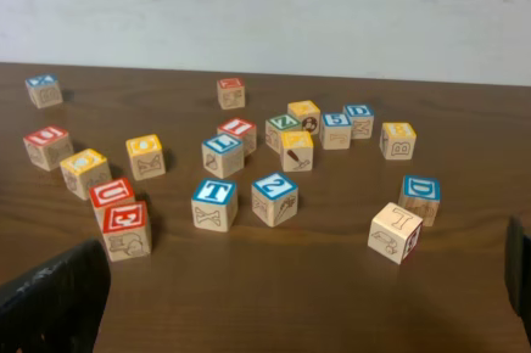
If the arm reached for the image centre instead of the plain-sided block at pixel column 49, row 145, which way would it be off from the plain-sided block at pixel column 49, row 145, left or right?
Right.

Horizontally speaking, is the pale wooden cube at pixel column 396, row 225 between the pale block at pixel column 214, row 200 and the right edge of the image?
Yes.

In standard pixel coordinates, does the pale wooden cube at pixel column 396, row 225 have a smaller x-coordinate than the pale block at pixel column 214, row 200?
No.

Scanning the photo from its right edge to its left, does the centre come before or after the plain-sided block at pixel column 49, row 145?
Before.

